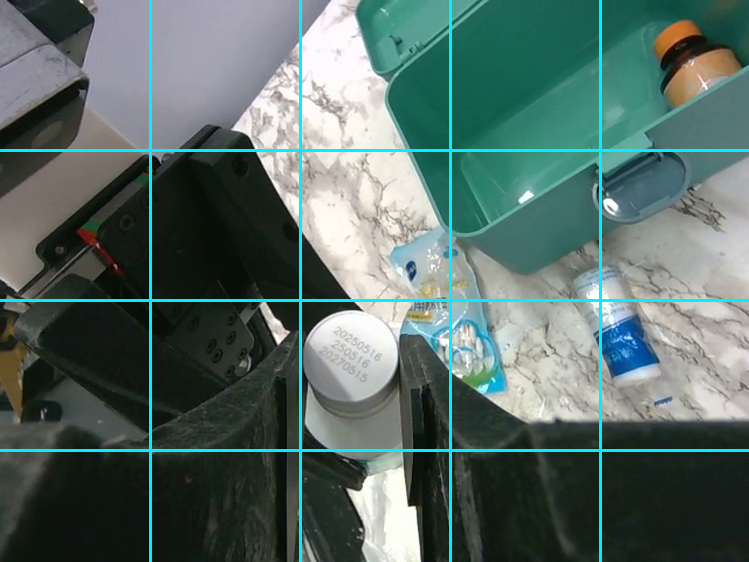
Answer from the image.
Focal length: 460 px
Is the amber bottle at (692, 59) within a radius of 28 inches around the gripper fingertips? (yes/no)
yes

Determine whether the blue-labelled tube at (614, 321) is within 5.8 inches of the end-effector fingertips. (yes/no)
no

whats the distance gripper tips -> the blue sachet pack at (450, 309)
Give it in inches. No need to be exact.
About 10 inches from the blue sachet pack at (450, 309).

